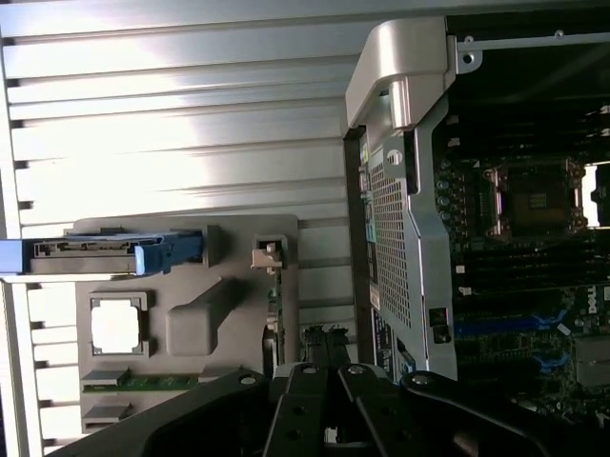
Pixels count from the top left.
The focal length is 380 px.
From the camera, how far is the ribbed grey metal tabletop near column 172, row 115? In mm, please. 367
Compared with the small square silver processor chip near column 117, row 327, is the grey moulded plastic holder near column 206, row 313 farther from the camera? No
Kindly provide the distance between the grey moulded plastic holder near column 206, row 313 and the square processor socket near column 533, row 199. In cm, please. 31.4
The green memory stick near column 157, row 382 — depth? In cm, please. 35.2
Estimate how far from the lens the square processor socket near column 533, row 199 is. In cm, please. 35.2
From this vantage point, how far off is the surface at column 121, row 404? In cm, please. 36.5
